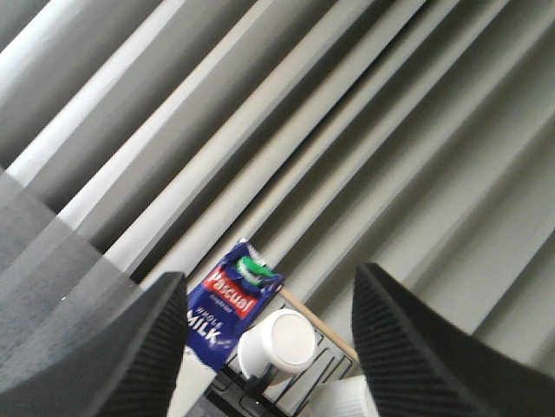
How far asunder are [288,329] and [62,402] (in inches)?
22.29

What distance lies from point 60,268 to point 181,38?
0.474 m

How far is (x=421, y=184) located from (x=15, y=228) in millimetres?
706

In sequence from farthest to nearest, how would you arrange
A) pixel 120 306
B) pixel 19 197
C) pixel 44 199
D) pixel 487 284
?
pixel 487 284 → pixel 44 199 → pixel 19 197 → pixel 120 306

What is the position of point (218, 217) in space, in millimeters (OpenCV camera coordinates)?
(-111, 53, 798)

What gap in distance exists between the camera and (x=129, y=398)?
0.244 feet

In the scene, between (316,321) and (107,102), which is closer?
(316,321)

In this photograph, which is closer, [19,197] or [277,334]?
[277,334]

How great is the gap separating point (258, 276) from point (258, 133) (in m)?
0.502

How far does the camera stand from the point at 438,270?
854 millimetres

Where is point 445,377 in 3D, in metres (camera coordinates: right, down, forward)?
(0.027, 0.030, 0.069)

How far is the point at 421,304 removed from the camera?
0.093 meters

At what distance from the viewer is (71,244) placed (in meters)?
0.695

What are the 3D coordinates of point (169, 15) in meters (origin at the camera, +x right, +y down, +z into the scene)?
(-0.201, -0.322, 0.794)

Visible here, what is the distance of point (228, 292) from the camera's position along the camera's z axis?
38.2 centimetres

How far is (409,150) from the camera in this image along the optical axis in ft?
2.761

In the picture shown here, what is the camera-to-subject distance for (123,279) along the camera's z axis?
74.2 cm

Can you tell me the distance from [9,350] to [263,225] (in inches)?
20.12

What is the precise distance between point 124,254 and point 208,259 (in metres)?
0.151

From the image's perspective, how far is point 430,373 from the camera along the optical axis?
2.88 inches

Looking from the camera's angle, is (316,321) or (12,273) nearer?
(12,273)

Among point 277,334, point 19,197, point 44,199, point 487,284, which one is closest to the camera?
point 277,334

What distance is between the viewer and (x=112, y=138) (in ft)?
2.662
